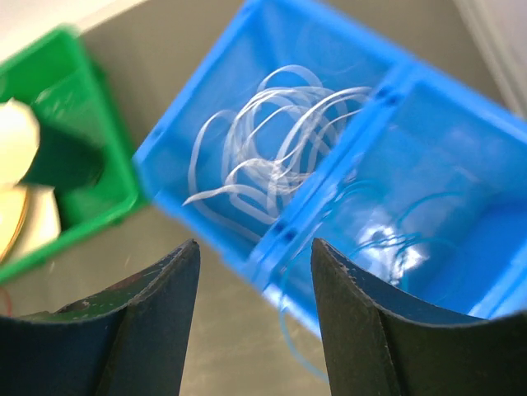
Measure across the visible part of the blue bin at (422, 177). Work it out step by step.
True size ≈ 24.1 cm
Edges: (279, 304), (439, 73)
Apparent size = √((439 − 279)² + (304 − 73)²) = 281 px
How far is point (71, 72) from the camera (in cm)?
43.7
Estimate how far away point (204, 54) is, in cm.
41.6
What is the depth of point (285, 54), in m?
0.365
